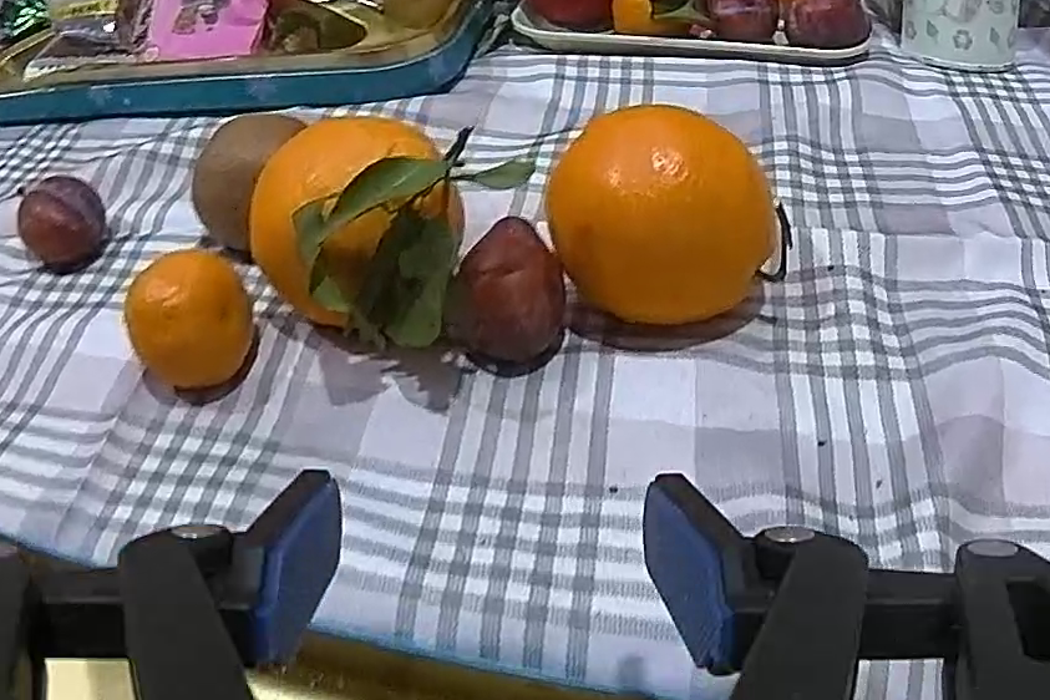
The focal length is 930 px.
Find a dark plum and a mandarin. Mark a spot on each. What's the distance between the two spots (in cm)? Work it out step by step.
Dark plum: at (508, 290), depth ≈ 27.8 cm
Mandarin: at (191, 318), depth ≈ 28.0 cm
Difference across the image ≈ 9.9 cm
Depth difference = 28.0 − 27.8 = 0.2 cm
Straight-line distance = √(difference across the image² + depth difference²) = √(9.9² + 0.2²) = 9.9 cm
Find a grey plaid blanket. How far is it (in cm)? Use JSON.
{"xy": [1038, 321], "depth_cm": 27.7}
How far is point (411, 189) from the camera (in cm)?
25.0
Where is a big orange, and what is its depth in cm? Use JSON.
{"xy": [353, 216], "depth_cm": 25.4}
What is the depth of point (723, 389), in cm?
27.6
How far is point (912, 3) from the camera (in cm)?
43.5
